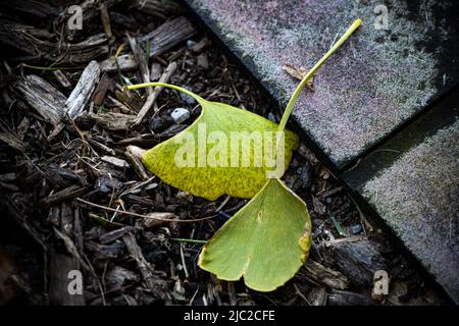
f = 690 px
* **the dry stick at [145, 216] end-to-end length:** 59 millimetres
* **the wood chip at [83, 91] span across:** 8 millimetres
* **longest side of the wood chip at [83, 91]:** 29 millimetres
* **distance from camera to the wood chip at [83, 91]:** 318 millimetres
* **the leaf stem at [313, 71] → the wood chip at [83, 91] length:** 106 millimetres
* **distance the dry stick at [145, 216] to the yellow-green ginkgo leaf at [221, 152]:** 43 millimetres
